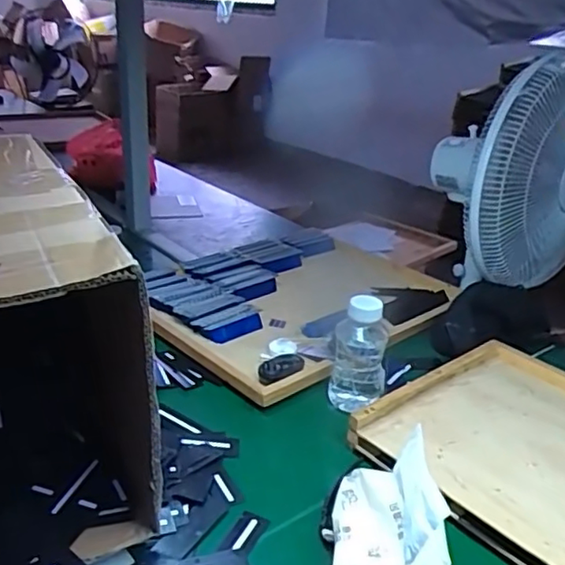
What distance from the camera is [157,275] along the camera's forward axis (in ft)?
3.476

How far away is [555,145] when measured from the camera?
3.494ft

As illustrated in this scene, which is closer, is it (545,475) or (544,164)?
(545,475)

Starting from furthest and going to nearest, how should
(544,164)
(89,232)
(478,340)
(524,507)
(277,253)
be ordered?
(277,253) → (544,164) → (478,340) → (524,507) → (89,232)

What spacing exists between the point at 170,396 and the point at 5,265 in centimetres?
41.0

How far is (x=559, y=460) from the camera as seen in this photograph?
703 mm

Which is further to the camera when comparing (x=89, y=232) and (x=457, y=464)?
(x=457, y=464)

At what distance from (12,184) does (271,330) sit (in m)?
0.476

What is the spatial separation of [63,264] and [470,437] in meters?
0.506

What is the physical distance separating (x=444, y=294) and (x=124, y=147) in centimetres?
80.6

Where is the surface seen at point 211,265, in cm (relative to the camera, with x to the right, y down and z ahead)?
(-12.9, -3.1, 113.5)

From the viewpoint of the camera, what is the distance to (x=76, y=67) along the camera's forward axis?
2.609 metres

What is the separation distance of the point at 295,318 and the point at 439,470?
391mm

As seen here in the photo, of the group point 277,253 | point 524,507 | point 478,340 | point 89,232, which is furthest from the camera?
point 277,253

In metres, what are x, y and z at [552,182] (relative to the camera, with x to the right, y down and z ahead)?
(0.456, -0.168, 1.095)

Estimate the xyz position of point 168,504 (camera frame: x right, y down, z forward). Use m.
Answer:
(-0.116, 0.226, 0.619)

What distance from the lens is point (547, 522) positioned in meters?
0.611

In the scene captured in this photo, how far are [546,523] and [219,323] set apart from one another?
0.522 m

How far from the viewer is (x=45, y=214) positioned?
530 mm

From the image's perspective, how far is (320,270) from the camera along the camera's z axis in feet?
3.938

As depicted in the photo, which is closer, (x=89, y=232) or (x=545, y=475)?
(x=89, y=232)

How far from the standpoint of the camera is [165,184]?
167.6cm

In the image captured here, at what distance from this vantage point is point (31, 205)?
1.811 ft
